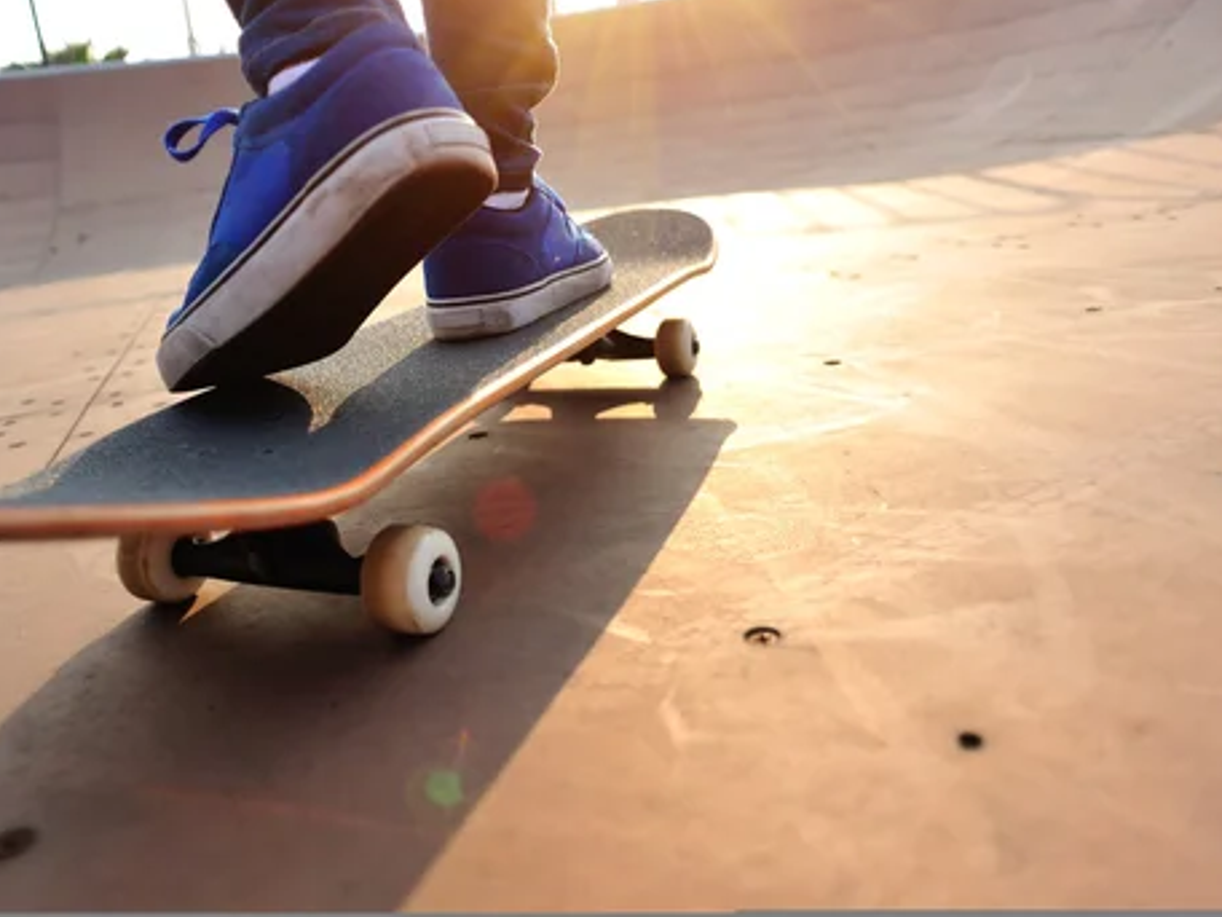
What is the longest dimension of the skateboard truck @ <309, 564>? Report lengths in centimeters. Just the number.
19.3
